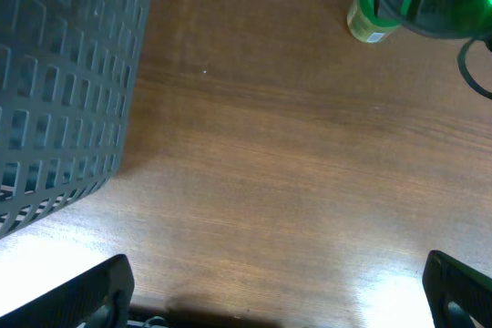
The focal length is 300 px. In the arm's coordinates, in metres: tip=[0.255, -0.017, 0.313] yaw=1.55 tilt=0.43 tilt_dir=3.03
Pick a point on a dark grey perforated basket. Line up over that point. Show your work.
Dark grey perforated basket: pixel (66, 42)
Spot straight below the gripper: (270, 182)
Gap right in the picture ≈ -0.164 m
Gap up in the picture ≈ 0.124 m
Picture right, in the arm's axes = (cos(yaw), sin(yaw)) = (cos(1.55), sin(1.55)) = (0.021, 1.000)
Picture up, in the arm's axes = (-sin(yaw), cos(yaw)) = (-1.000, 0.021)
Move = gap right × picture right + gap up × picture up = -0.164 × (0.021, 1.000) + 0.124 × (-1.000, 0.021) = (-0.127, -0.161) m
Target = tip + move = (0.255, -0.017) + (-0.127, -0.161) = (0.128, -0.178) m
Length of the move = √((-0.127)² + (-0.161)²) = 0.205 m
Lined up before the move (within 0.02 m)? 0.205 ≥ 0.02, so no
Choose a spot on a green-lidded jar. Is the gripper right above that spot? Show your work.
Green-lidded jar: pixel (372, 26)
Spot straight below the gripper: (270, 182)
Gap right in the picture ≈ 0.122 m
Gap up in the picture ≈ 0.198 m
Picture right, in the arm's axes = (cos(yaw), sin(yaw)) = (cos(1.55), sin(1.55)) = (0.021, 1.000)
Picture up, in the arm's axes = (-sin(yaw), cos(yaw)) = (-1.000, 0.021)
Move = gap right × picture right + gap up × picture up = 0.122 × (0.021, 1.000) + 0.198 × (-1.000, 0.021) = (-0.195, 0.126) m
Target = tip + move = (0.255, -0.017) + (-0.195, 0.126) = (0.060, 0.109) m
Length of the move = √((-0.195)² + 0.126²) = 0.232 m
Lined up (within 0.02 m)? 0.232 ≥ 0.02, so no
